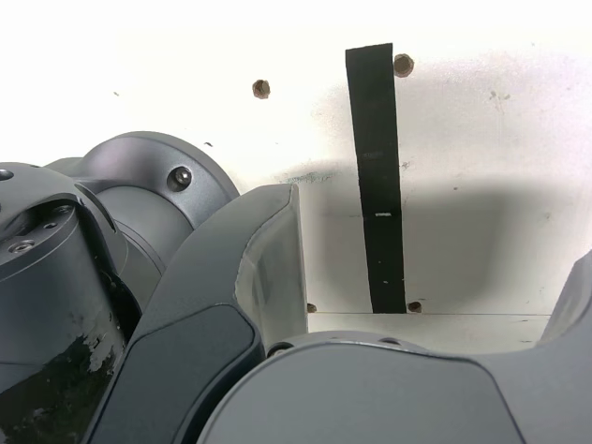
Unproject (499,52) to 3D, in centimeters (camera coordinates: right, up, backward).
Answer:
(8.3, 6.9, -14.7)

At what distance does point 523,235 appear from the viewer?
184 millimetres

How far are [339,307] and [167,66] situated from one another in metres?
0.166

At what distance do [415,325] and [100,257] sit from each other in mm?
180

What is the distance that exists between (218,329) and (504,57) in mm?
154

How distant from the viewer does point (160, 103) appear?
18.4 cm

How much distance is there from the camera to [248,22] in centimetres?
15.9

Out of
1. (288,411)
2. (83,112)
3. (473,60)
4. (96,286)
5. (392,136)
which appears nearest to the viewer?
(288,411)

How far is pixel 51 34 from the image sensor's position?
0.581 ft

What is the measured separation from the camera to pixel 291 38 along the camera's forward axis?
15.9 centimetres

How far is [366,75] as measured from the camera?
6.32 inches

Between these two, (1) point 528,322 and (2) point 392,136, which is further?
(1) point 528,322

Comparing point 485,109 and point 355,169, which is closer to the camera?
point 485,109

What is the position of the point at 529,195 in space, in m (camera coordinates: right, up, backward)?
(0.111, 0.013, -0.173)

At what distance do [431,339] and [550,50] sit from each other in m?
0.165

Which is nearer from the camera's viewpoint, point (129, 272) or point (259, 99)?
point (129, 272)

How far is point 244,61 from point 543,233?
0.550 feet

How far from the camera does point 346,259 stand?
0.689 feet

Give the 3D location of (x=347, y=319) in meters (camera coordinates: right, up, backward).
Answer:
(0.032, -0.062, -0.233)

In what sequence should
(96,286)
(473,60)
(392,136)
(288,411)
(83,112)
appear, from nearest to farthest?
(288,411) → (96,286) → (473,60) → (392,136) → (83,112)

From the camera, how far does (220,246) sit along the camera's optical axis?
3.47 inches

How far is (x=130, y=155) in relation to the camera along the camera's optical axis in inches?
7.33
